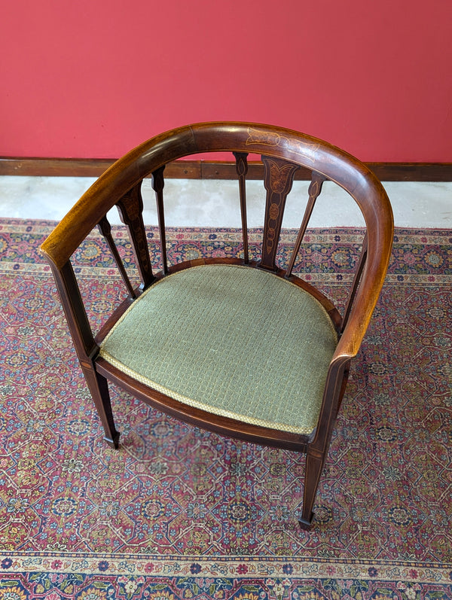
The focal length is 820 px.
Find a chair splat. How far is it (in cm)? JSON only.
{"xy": [274, 205], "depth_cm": 168.6}
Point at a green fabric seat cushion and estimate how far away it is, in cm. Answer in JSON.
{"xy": [229, 345], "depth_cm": 164.9}
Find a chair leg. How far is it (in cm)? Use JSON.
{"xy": [102, 404], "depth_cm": 178.6}
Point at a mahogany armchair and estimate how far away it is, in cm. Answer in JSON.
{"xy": [228, 303], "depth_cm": 171.9}
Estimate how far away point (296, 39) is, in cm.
231.2
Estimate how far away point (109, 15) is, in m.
2.297
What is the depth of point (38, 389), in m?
2.044
